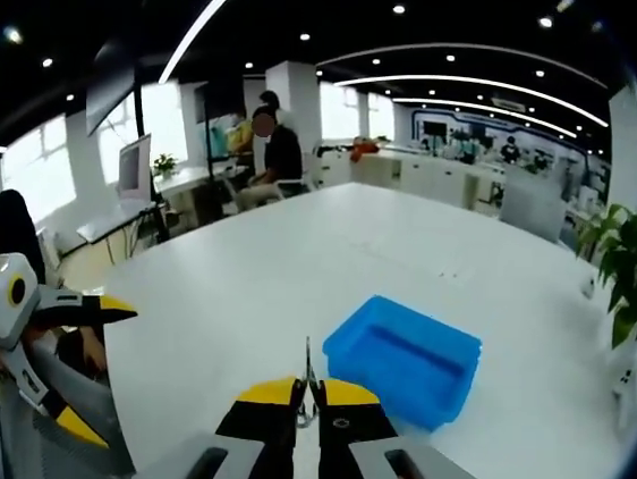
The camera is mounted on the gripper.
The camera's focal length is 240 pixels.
**Depth of the spot at x=302, y=171 from the viewer?**
217.2 cm

**What distance separates the monitor at x=135, y=166 from the camera?**
62.9 cm

**Determine whether the spot at x=370, y=362 or the spot at x=363, y=215 is closer to the camera.**
the spot at x=370, y=362

